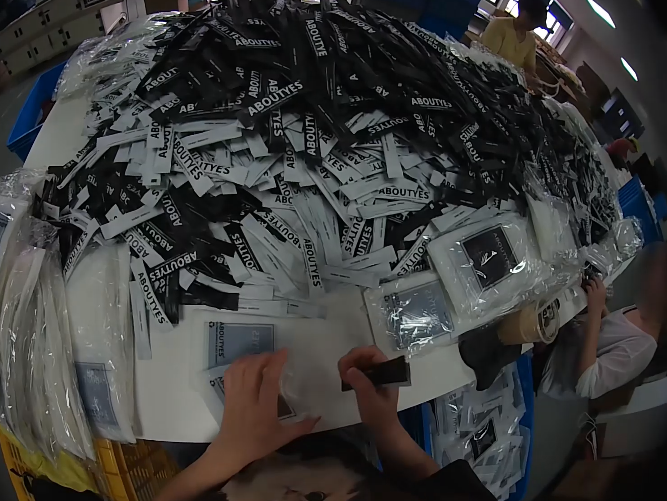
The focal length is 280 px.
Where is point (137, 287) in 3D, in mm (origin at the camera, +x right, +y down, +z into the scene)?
(-291, 59, 334)

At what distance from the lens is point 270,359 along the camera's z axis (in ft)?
0.877

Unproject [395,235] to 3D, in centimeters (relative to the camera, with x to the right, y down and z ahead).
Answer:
(11.1, -2.6, 47.9)

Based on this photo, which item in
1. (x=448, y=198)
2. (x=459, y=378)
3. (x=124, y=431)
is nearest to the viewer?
(x=124, y=431)

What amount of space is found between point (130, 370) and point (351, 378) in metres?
0.315

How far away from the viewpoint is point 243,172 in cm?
33.6

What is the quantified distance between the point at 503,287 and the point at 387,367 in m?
0.242

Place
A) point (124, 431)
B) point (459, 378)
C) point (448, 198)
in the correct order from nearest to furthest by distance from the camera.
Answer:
point (124, 431) → point (448, 198) → point (459, 378)

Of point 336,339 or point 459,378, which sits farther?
point 459,378

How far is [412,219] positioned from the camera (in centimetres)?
45.2

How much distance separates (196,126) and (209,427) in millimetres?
421

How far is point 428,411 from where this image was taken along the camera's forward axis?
1.632ft

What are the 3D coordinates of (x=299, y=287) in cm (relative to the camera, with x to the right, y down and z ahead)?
(-5.1, 5.7, 42.1)

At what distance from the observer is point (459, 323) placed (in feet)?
1.284

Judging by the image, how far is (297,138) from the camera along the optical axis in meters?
0.364

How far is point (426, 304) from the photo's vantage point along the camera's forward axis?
407 mm

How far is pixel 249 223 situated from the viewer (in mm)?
433

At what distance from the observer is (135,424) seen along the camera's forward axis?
10.69 inches

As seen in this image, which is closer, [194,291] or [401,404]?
[194,291]

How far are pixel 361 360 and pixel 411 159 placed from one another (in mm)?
318

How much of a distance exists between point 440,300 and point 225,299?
327 mm

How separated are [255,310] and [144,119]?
0.334 metres

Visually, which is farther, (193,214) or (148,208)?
(193,214)
